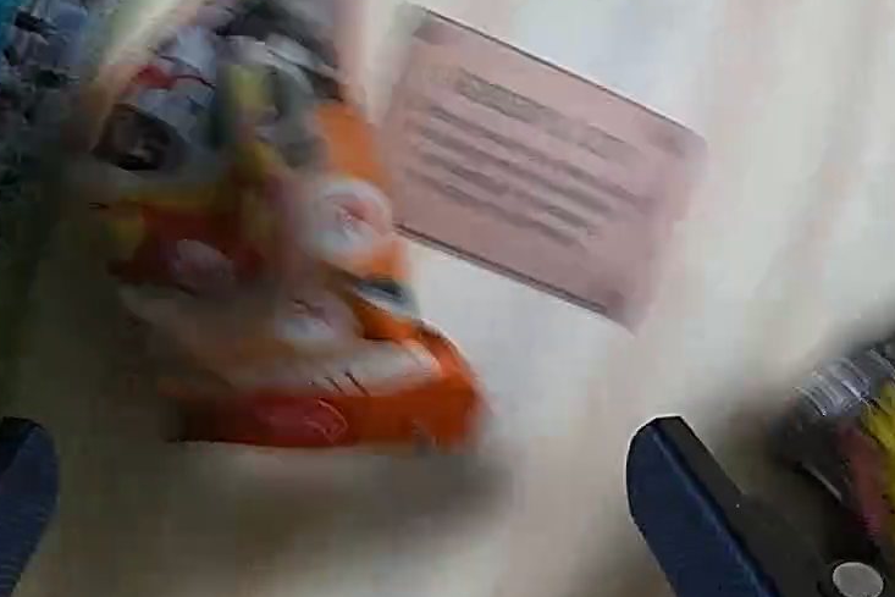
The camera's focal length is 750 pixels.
Operator: If you stood in front of the camera looking at it, would the orange pack be on your left?
1: yes
2: no
Robot: 2
Operator: Camera's view: is leftward or rightward the way to push the orange pack so it ends up touching the pink card seen at x=548, y=170?
1: rightward
2: leftward
Robot: 1
Operator: Sorting by position in the frame with the lowest in the image listed first, which of the orange pack or the pink card seen at x=548, y=170 comes first?
1: the pink card
2: the orange pack
Robot: 2
Operator: Which is nearer to bumping into the top border of the picture: the orange pack or the pink card seen at x=548, y=170?
1: the orange pack
2: the pink card
Robot: 2
